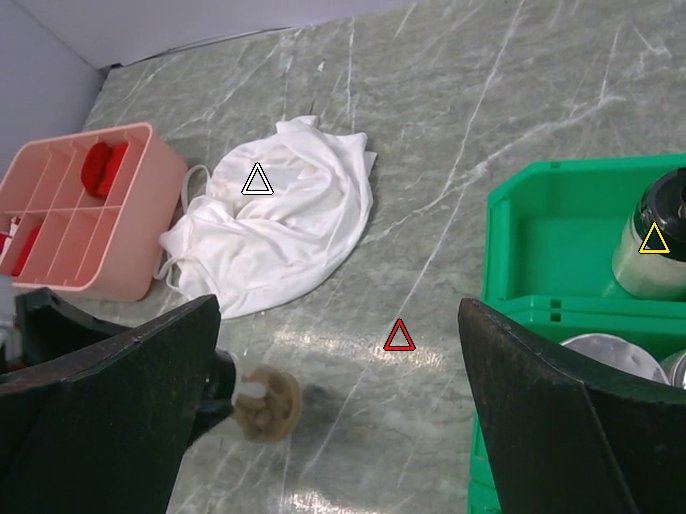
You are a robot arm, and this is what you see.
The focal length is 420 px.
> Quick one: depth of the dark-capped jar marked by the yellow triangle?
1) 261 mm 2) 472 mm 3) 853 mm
1
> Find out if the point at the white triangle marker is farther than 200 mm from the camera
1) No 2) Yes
2
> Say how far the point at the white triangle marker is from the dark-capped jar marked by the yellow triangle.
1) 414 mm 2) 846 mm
1
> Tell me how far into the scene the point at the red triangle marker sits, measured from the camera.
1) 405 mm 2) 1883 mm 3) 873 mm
1
